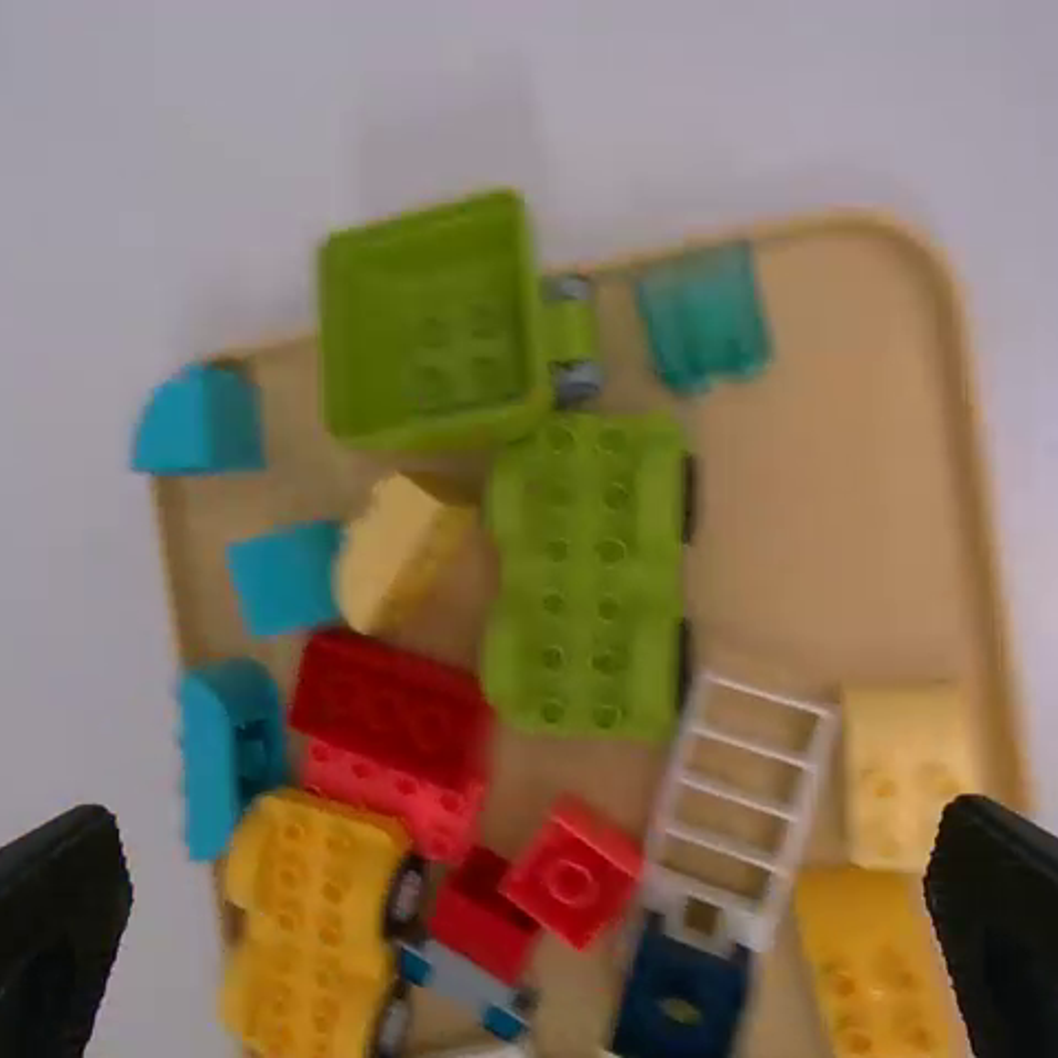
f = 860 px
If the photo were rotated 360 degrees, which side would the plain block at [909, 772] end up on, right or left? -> right
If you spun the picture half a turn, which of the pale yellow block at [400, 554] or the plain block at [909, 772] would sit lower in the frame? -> the pale yellow block
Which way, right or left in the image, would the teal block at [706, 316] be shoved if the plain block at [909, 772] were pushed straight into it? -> left
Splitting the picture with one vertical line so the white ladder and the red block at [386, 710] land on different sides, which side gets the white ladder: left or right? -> right
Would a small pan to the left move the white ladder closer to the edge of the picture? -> yes
